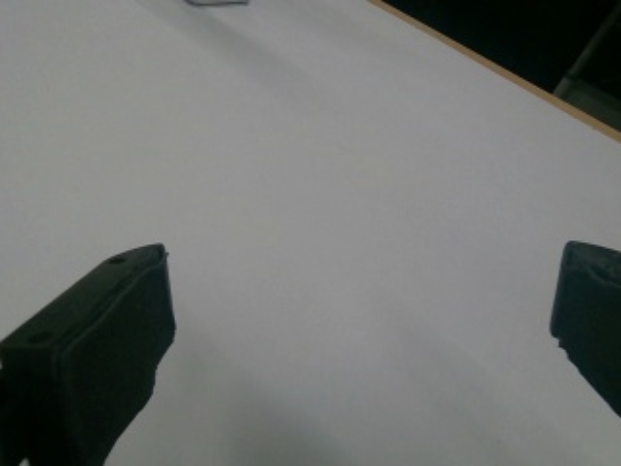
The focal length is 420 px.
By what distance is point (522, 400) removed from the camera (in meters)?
0.152

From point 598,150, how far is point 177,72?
32.5 centimetres

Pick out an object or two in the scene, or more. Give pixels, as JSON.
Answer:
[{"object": "organiser", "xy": [214, 2]}]

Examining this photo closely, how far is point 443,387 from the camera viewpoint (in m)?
0.148

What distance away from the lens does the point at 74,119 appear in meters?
0.203

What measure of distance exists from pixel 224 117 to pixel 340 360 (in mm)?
151

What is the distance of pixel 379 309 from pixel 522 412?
6.3cm

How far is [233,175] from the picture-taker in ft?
0.663

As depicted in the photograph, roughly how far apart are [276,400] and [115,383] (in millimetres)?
70

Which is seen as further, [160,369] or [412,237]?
[412,237]

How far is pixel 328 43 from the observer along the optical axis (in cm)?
34.8

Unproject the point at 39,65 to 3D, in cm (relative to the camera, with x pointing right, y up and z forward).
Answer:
(-14.3, 8.9, 22.6)

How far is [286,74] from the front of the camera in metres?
0.290

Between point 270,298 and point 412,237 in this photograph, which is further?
point 412,237

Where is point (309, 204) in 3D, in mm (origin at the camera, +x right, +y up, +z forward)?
(0, 13, 200)

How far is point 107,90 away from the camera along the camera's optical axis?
225 millimetres

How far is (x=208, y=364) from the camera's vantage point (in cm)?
13.4

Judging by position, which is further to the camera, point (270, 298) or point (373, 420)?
point (270, 298)
